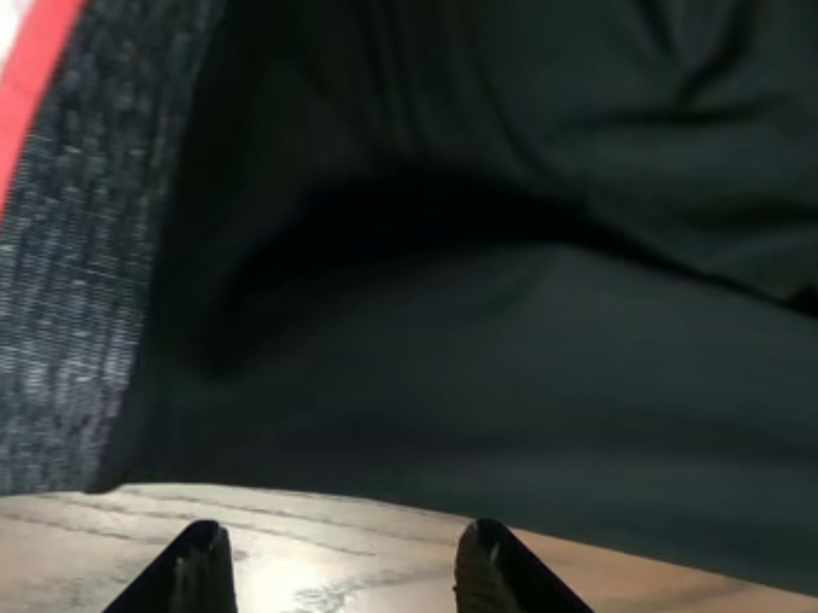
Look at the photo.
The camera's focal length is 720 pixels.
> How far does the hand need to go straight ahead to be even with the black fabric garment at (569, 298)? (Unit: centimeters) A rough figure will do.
16 cm
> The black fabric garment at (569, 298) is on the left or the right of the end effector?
Right
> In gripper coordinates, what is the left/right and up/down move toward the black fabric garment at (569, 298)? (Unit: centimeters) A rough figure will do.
8 cm to the right, 4 cm down
